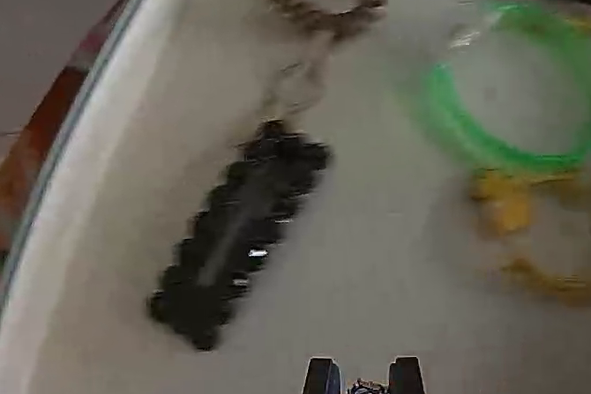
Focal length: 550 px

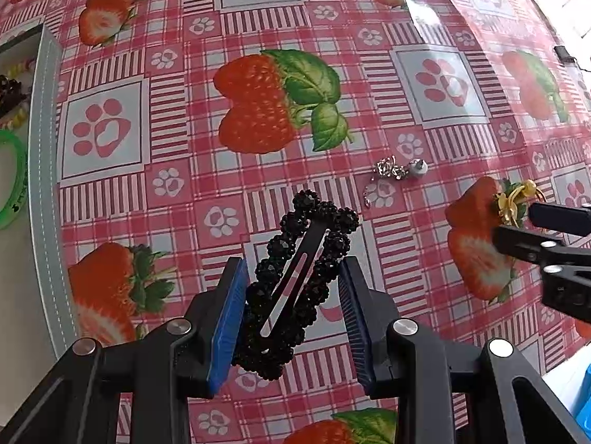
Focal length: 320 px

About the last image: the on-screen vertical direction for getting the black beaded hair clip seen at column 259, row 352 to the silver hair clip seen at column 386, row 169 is up
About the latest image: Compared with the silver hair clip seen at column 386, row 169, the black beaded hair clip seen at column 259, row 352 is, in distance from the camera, closer.
